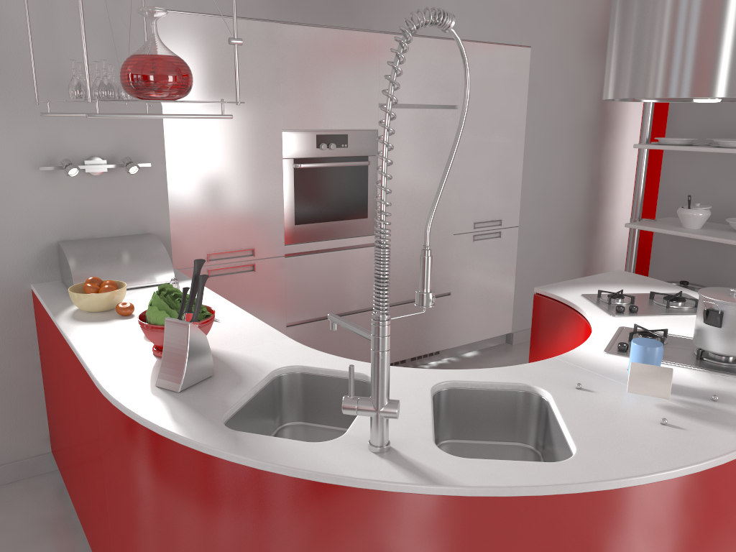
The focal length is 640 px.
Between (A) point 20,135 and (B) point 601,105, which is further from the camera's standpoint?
(B) point 601,105

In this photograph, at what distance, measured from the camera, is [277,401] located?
6.08 feet

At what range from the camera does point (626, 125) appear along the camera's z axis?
484 cm

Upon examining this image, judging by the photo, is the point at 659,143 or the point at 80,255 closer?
the point at 80,255

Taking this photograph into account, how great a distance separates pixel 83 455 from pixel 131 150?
1.37 metres

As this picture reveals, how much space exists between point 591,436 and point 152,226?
87.0 inches

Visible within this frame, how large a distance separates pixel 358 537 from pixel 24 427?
2129mm

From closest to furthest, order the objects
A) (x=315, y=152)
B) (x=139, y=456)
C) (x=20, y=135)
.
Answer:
(x=139, y=456) < (x=20, y=135) < (x=315, y=152)

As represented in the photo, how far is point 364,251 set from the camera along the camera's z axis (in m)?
3.68

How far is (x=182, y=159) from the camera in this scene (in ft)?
9.77

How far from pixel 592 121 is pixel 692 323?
2688 mm

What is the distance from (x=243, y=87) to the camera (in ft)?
10.1

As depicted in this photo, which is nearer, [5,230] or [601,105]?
[5,230]

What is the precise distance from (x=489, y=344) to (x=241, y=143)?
235cm

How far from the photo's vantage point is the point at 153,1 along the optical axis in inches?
109

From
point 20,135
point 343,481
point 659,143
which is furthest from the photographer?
point 659,143

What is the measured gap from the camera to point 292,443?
4.68ft

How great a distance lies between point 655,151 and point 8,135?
4.33 m

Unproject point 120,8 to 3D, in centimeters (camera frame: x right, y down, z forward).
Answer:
(-105, -113, 270)

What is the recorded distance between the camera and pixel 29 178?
104 inches

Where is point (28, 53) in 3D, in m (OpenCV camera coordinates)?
(-1.35, -0.89, 2.54)

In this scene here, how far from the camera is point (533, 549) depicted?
1.30 meters

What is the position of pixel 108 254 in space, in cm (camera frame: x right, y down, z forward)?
(-109, -9, 267)
